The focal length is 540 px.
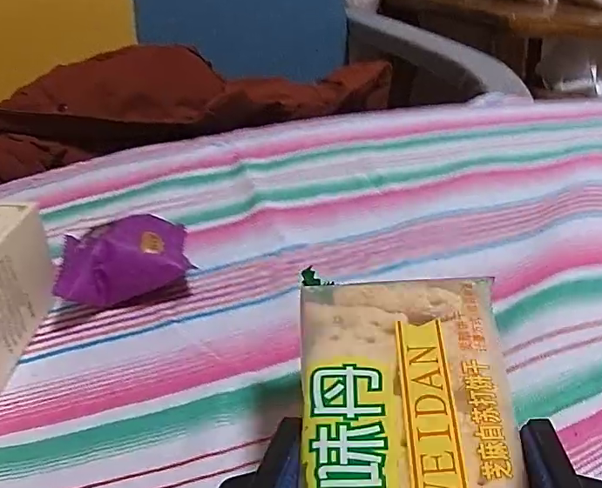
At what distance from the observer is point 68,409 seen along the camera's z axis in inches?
7.07

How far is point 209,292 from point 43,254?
0.080 metres

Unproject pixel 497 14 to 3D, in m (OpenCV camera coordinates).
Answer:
(0.310, -0.395, 0.802)

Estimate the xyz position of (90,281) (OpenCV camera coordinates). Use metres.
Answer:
(-0.090, 0.014, 0.214)

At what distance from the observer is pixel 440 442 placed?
3.85 inches

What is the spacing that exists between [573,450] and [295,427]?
0.097 metres

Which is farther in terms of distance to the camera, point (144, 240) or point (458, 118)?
point (458, 118)

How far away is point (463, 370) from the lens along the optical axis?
0.365ft

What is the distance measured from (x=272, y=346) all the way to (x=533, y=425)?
0.388ft

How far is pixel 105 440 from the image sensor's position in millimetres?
167

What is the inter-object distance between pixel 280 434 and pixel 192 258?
15.9 cm

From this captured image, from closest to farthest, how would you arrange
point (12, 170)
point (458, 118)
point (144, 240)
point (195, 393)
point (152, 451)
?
1. point (152, 451)
2. point (195, 393)
3. point (144, 240)
4. point (458, 118)
5. point (12, 170)

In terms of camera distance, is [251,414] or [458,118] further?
[458,118]

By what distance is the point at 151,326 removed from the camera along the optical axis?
216 mm

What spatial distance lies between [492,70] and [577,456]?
0.555m

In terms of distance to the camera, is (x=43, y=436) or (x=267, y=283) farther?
(x=267, y=283)

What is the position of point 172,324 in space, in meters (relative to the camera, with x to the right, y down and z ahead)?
(-0.054, 0.032, 0.216)

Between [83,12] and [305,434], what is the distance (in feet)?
2.874

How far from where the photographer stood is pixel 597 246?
240mm

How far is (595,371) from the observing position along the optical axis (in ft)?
0.563

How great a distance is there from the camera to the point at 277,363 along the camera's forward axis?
0.194 meters

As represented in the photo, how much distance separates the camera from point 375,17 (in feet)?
2.940

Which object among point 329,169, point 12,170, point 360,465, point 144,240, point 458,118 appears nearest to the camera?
point 360,465
